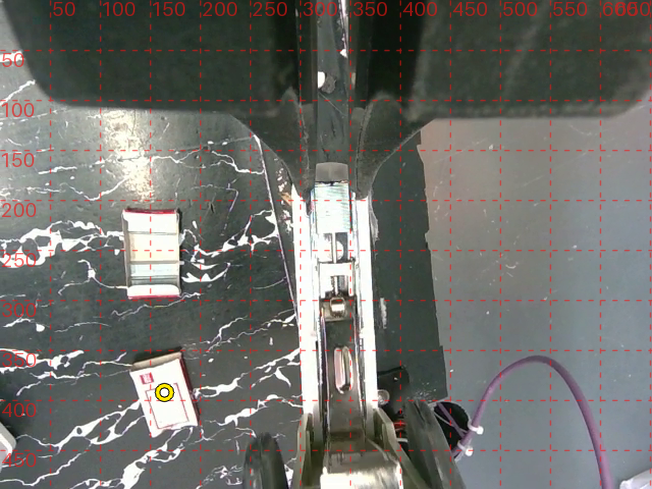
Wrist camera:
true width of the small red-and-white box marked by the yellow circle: 1.6 in
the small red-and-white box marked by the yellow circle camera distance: 13.0 in
